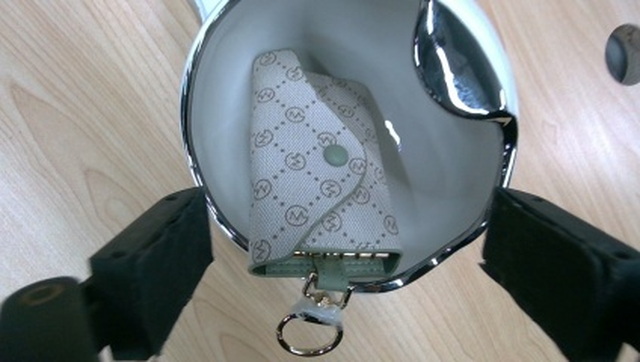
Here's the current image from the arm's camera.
**Question:** Distance of the surface at (308, 38) from the lens? Use inches. Digits only.
**Answer:** 6.5

**Question:** The surface at (482, 220) is how far from the camera? Use inches. Digits only.
**Answer:** 4.9

**Question:** Depth to the surface at (145, 270), please. Use inches. Digits only.
**Answer:** 2.4

**Question:** Please give distance of the surface at (504, 306) from the surface at (308, 38). Use inches. Digits only.
**Answer:** 9.6

**Question:** What's the range from the camera to the surface at (443, 276)? Use inches. Digits only.
**Answer:** 9.5

**Question:** Which has the larger depth value, the surface at (276, 136) or the surface at (504, 306)?
**Answer:** surface at (504, 306)

**Question:** Could you estimate how far the surface at (323, 269) is from the camera? Use inches. Digits only.
**Answer:** 5.2

